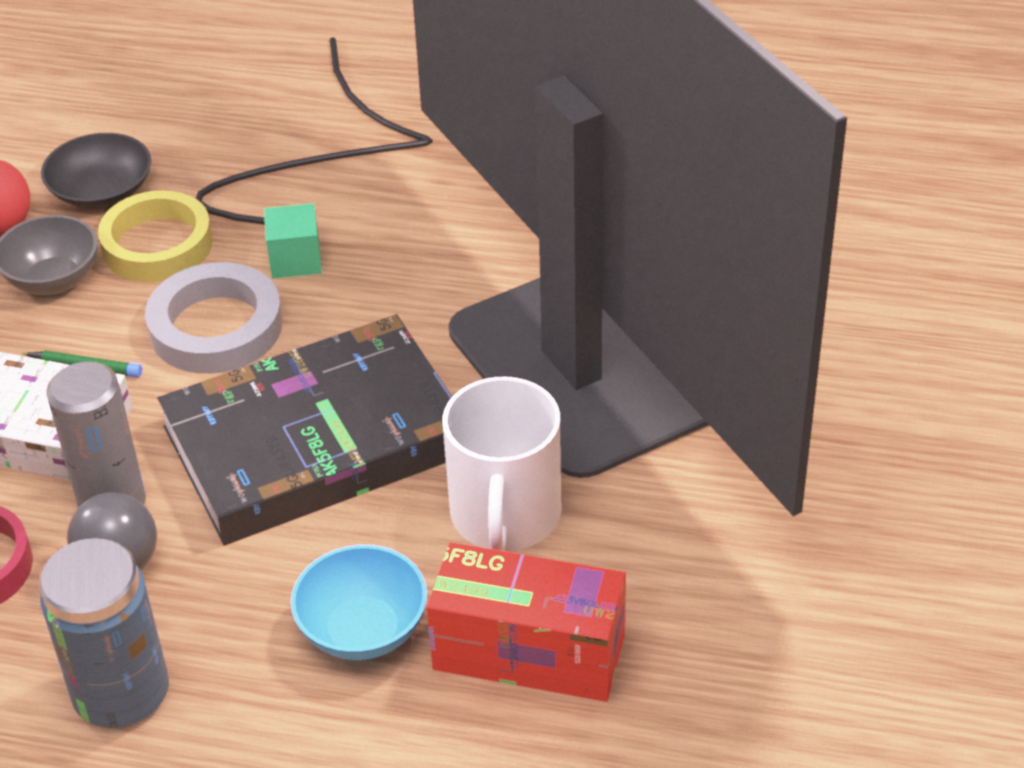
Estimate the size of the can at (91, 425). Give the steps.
Actual size ≈ 10.4 cm
Edge pixels: (76, 363), (107, 492)
Apparent size = sqrt((107 - 76)^2 + (492 - 363)^2) = 133 px
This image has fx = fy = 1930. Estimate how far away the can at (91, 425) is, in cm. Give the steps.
Depth = focal length * actual size / apparent size = 1930 * 10.4 / 133 = 150.9 cm
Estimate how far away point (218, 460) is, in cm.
150.0
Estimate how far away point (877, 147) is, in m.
1.807
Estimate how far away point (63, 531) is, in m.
1.497
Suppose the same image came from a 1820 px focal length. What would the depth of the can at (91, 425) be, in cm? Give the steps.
Depth = focal length * actual size / apparent size = 1820 * 10.4 / 133 = 142.3 cm
